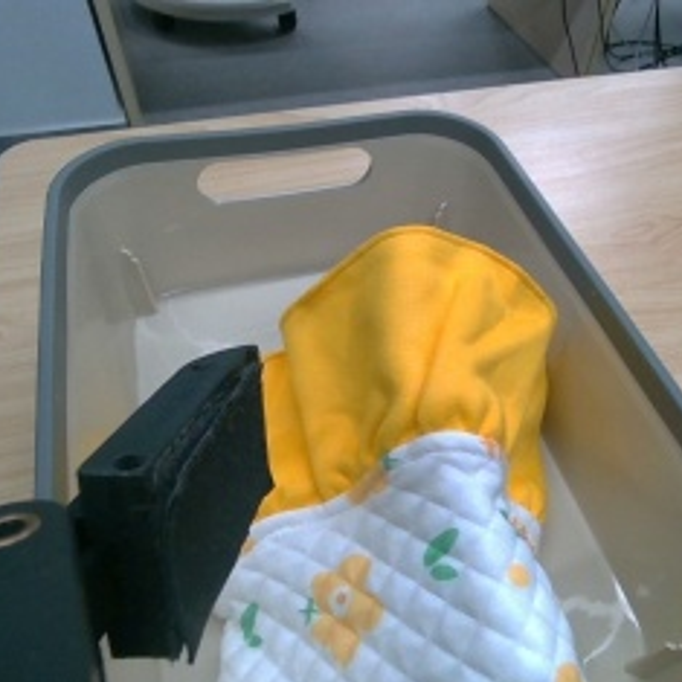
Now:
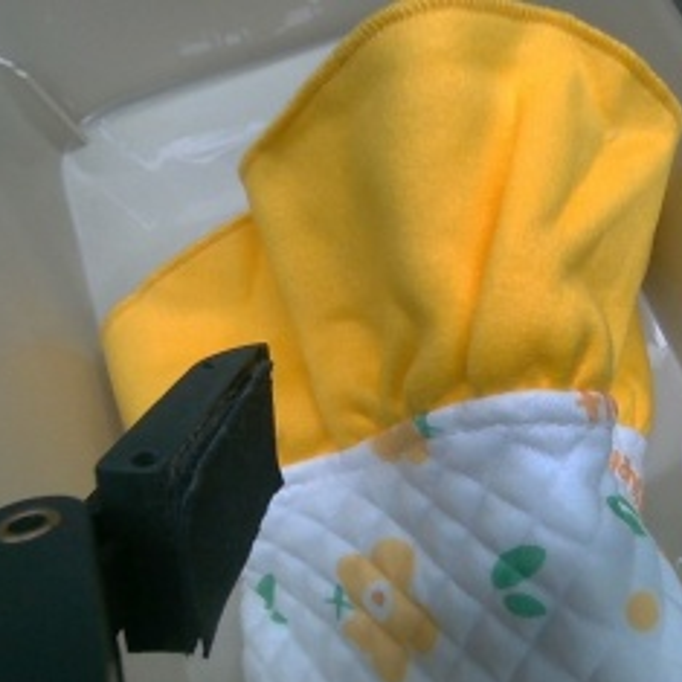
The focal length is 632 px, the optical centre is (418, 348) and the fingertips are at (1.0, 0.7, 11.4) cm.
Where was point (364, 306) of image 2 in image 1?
[352, 402]
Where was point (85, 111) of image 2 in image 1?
[162, 291]
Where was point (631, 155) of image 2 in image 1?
[521, 324]
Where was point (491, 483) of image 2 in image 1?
[427, 493]
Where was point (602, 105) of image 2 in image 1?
[504, 295]
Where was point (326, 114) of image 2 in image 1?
[344, 285]
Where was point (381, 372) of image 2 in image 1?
[359, 442]
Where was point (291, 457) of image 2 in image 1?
[287, 505]
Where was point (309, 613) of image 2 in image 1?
[283, 629]
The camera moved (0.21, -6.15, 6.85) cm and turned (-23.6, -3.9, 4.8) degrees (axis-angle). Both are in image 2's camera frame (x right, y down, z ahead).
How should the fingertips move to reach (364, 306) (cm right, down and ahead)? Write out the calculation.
Match in image 1: (352, 402)
Lens distortion: small
With the camera's turn undone = (352, 402) rotated by (23.6, 3.9, -4.8) degrees = (387, 138)
Shift in y = 138 − 306 = -168 px
Pixels from centre = 138 − 348 = -210 px
Depth = (focal length × move down − pixels from centre × move ahead) / shift = (632 × (-6.15) − (-210) × 6.85) / (-168) = (-3886.8 − (-1438.5)) / (-168) = -2448.3 / (-168) = 14.6 cm
Right of the camera = (x − centre x) × depth / focal length = (364 − 418) × 14.6 / 632 = -1.2 cm
Down from the camera = (y − centre y) × depth / focal length = (306 − 348) × 14.6 / 632 = -1.0 cm
From the fingertips = (right, down, depth) − fingertips = (-1.2, -1.0, 14.6) − (1.0, 0.7, 11.4) = (-2.2, -1.7, 3.2) cm
If I closed now, would that point be between the fingertips? no
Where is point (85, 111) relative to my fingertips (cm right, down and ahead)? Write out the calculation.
Match in image 1: (162, 291)
Lens distortion: small
With the camera's turn undone = (162, 291) rotated by (23.6, 3.9, -4.8) degrees = (167, 31)
Shift in x = 167 − 85 = 82 px
Pixels from centre = 167 − 418 = -251 px
Depth = (focal length × move right − pixels from centre × move ahead) / shift = (632 × 0.21 − (-251) × 6.85) / 82 = (132.72 − (-1719.35)) / 82 = 1852.07 / 82 = 22.6 cm
Right of the camera ≈ -12.0 cm
Down from the camera ≈ -8.6 cm
From the fingertips = (right, down, depth) − fingertips = (-12.0, -8.6, 22.6) − (1.0, 0.7, 11.4) = (-13.0, -9.3, 11.2) cm
If I closed now, would that point be between the fingertips? no
